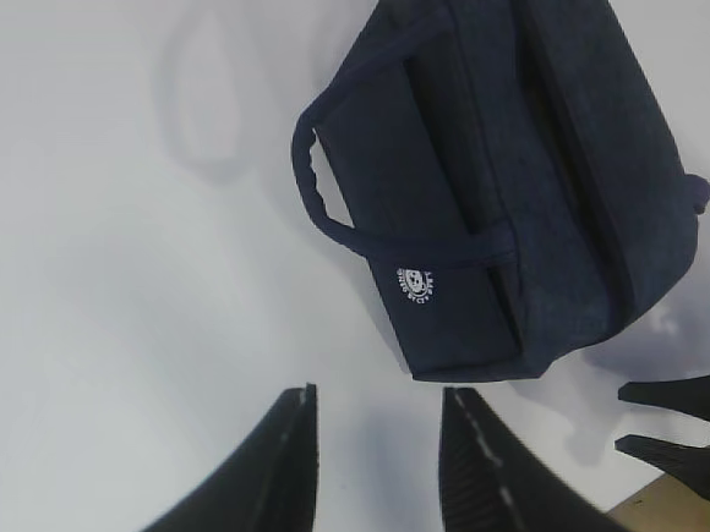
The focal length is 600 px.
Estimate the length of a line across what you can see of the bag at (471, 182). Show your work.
Real size ≈ 18.4 cm
Edges: (350, 249), (647, 85)
Size in the image = √((647 - 350)² + (249 - 85)²) = 339 px
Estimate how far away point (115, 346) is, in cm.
38.6
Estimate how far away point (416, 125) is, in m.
0.310
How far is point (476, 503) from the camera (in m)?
0.090
